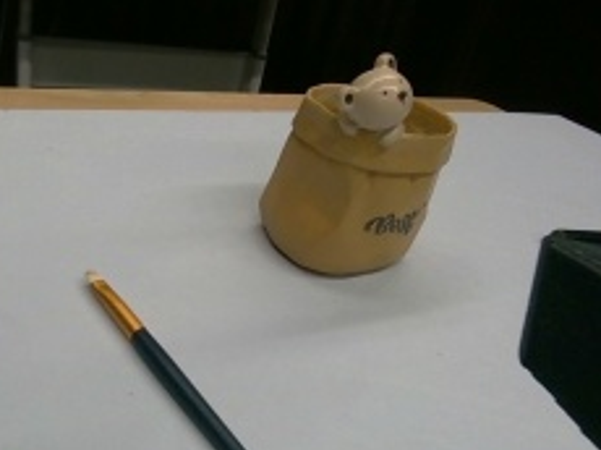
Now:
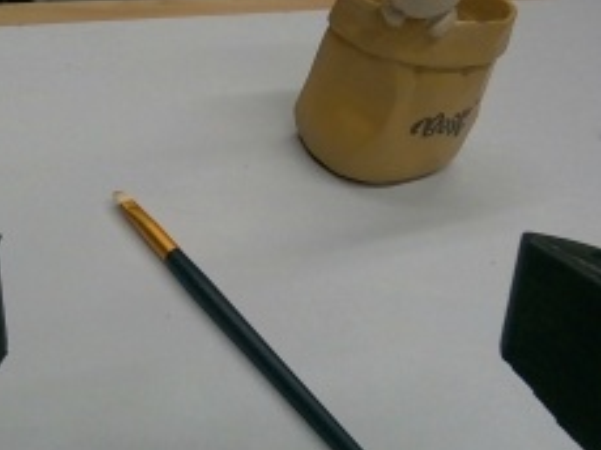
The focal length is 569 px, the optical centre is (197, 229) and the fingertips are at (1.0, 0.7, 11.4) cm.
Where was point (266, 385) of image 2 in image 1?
out of view
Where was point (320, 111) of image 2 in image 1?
[282, 205]
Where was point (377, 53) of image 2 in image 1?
[334, 157]
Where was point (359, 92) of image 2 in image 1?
[318, 191]
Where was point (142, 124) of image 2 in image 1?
[116, 208]
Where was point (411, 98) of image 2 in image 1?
[364, 198]
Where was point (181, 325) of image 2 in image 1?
[143, 404]
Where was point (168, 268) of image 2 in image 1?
[133, 347]
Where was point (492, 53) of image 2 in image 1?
[436, 163]
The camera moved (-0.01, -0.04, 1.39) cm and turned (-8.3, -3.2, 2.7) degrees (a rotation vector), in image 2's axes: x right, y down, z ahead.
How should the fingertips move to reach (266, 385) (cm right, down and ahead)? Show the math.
Same point in image 1: out of view, so can't triangulate
Depth by eye ≈ 17.5 cm
Right of the camera = (x − centre x) × depth ÷ focal length = (266 − 197) × 17.5 ÷ 569 = 2.1 cm
Down from the camera = (y − centre y) × depth ÷ focal length = (385 − 229) × 17.5 ÷ 569 = 4.8 cm
Offset = (right, down, depth) − fingertips = (2.1, 4.8, 17.5) − (1.0, 0.7, 11.4) = (1.1, 4.1, 6.1) cm
Is that point where the fingertips would close? no
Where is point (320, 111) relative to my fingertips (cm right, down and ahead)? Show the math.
Same point in image 1: (282, 205)
Lens distortion: small
Corrected for the turn = (282, 205) rotated by (8.3, 3.2, -2.7) degrees = (313, 116)
Parallax in x = 313 − 320 = -7 px, too small to triangulate
Depth by eye ≈ 26.2 cm
Right of the camera = (x − centre x) × depth ÷ focal length = (320 − 197) × 26.2 ÷ 569 = 5.7 cm
Down from the camera = (y − centre y) × depth ÷ focal length = (111 − 229) × 26.2 ÷ 569 = -5.4 cm
Offset = (right, down, depth) − fingertips = (5.7, -5.4, 26.2) − (1.0, 0.7, 11.4) = (4.7, -6.1, 14.8) cm
Is that point where the fingertips would close? no
